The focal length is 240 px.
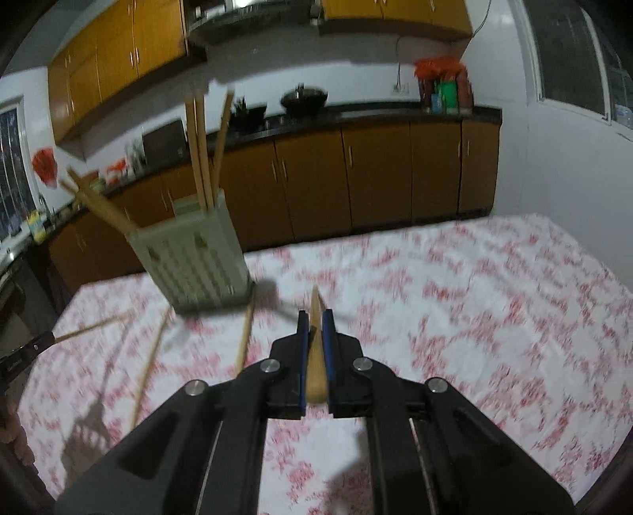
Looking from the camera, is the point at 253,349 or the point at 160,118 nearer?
the point at 253,349

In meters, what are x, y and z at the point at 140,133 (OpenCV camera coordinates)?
(-1.560, -1.115, 1.543)

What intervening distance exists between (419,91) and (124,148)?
8.758ft

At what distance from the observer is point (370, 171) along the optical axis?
4.514 ft

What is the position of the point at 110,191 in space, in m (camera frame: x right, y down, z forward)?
(-1.499, -0.491, 1.265)

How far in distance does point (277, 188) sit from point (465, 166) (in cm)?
127.5

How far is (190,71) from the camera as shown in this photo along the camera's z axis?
133.0 centimetres

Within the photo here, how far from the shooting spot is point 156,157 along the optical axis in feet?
5.333

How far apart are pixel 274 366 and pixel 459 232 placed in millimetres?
433

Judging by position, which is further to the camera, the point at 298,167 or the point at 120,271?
the point at 120,271

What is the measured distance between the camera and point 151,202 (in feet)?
4.462

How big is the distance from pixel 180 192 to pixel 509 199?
2.285 metres

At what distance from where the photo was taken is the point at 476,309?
25.1cm

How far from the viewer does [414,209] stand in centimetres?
153.1

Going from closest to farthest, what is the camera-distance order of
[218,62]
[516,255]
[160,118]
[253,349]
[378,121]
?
[253,349] < [516,255] < [378,121] < [218,62] < [160,118]

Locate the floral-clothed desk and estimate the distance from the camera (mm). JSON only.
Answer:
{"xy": [474, 300], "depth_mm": 262}

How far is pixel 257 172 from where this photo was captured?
133.8cm

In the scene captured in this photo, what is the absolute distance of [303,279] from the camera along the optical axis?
35.6 cm
